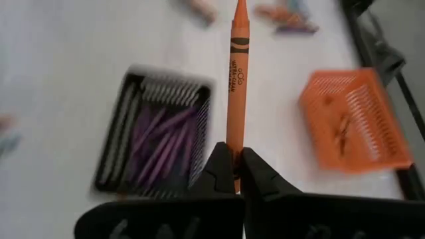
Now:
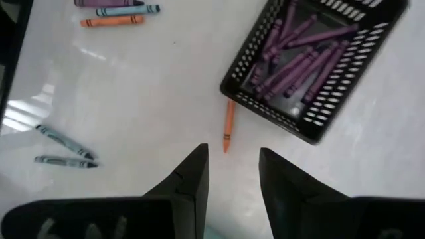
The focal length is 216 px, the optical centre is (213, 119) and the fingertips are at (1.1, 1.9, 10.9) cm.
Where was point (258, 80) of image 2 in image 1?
[131, 176]
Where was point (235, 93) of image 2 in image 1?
[113, 191]
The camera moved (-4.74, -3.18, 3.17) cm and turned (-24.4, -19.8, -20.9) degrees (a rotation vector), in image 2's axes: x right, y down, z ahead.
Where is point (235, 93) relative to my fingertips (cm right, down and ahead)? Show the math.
Same point in image 1: (113, 191)
Lens distortion: small
Corrected for the turn = (113, 191) rotated by (24.4, 19.8, 20.9) degrees = (194, 72)
Disparity in x = 194 - 235 = -41 px
Pixels from centre = 194 - 213 = -19 px
Depth = (focal length * move right - pixels from centre * move ahead) / disparity = (216 * (-4.74) - (-19) * 3.17) / (-41) = (-1023.84 - (-60.23)) / (-41) = -963.61 / (-41) = 23.5 cm
Right of the camera = (x - centre x) * depth / focal length = (235 - 213) * 23.5 / 216 = 2.4 cm
Down from the camera = (y - centre y) * depth / focal length = (93 - 119) * 23.5 / 216 = -2.8 cm
Offset = (right, down, depth) - fingertips = (2.4, -2.8, 23.5) - (1.1, 1.9, 10.9) = (1.3, -4.7, 12.6) cm
Between the fingers? no
